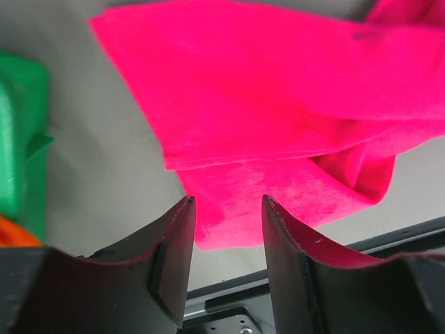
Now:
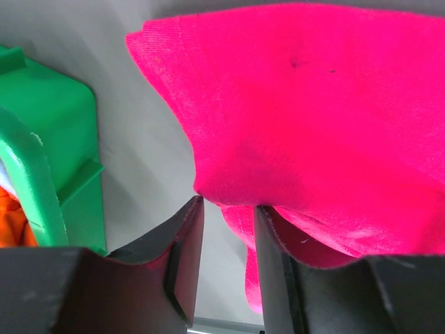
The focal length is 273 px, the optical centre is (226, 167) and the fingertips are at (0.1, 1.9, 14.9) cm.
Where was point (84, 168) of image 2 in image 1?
[37, 138]
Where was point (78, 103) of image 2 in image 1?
[34, 82]
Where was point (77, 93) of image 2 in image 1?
[33, 73]
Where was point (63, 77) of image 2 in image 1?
[18, 60]
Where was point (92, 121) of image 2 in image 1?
[45, 96]
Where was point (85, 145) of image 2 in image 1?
[39, 115]
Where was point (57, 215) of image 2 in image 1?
[21, 174]
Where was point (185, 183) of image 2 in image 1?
[132, 150]
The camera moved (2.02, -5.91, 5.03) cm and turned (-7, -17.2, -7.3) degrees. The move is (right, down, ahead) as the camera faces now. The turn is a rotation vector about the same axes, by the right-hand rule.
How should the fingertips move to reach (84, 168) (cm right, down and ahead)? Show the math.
Match in image 1: (37, 138)
Lens distortion: small
With the camera's turn undone = (37, 138) rotated by (7, 17.2, 7.3) degrees = (143, 94)
Shift in y = 94 - 168 = -74 px
Pixels from centre = 94 - 167 = -73 px
Depth = (focal length * move down - pixels from centre * move ahead) / shift = (273 * (-5.91) - (-73) * 5.03) / (-74) = (-1613.43 - (-367.19)) / (-74) = -1246.24 / (-74) = 16.8 cm
Right of the camera = (x - centre x) * depth / focal length = (84 - 226) * 16.8 / 273 = -8.7 cm
Down from the camera = (y - centre y) * depth / focal length = (168 - 167) * 16.8 / 273 = 0.1 cm
Offset = (right, down, depth) - fingertips = (-8.7, 0.1, 16.8) - (0.1, 1.9, 14.9) = (-8.8, -1.8, 1.9) cm
If I closed now, would that point be between the fingertips? no
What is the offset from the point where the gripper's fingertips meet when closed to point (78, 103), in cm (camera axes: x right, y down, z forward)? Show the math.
Match in image 1: (34, 82)
Lens distortion: small
With the camera's turn undone = (34, 82) rotated by (7, 17.2, 7.3) degrees = (144, 42)
Shift in x = 144 - 78 = 66 px
Pixels from centre = 144 - 226 = -82 px
Depth = (focal length * move right - pixels from centre * move ahead) / shift = (273 * 2.02 - (-82) * 5.03) / 66 = (551.46 - (-412.46)) / 66 = 963.92 / 66 = 14.6 cm
Right of the camera = (x - centre x) * depth / focal length = (78 - 226) * 14.6 / 273 = -7.9 cm
Down from the camera = (y - centre y) * depth / focal length = (103 - 167) * 14.6 / 273 = -3.4 cm
Offset = (right, down, depth) - fingertips = (-7.9, -3.4, 14.6) - (0.1, 1.9, 14.9) = (-8.0, -5.3, -0.3) cm
If I closed now, would that point be between the fingertips? no
